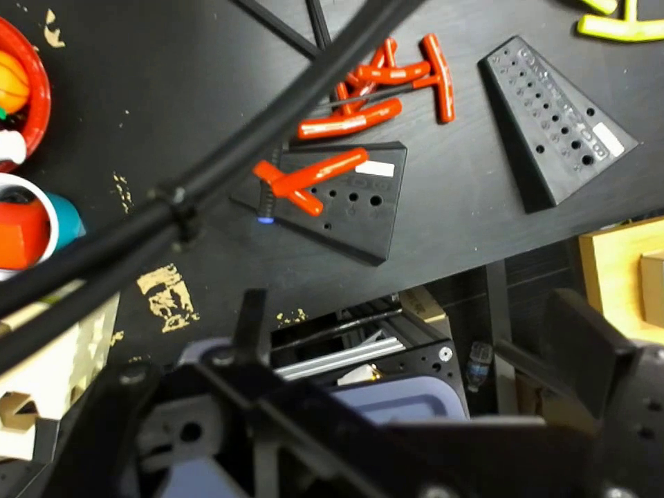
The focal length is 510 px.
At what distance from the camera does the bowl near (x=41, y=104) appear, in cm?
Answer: 50.7 centimetres
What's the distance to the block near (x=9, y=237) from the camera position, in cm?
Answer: 44.4 centimetres
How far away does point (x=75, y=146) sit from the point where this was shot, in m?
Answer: 0.567 metres
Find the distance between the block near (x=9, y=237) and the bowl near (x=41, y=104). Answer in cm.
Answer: 15.2 centimetres
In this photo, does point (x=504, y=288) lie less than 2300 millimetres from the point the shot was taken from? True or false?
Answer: True
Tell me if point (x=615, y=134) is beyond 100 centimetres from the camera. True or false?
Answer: False
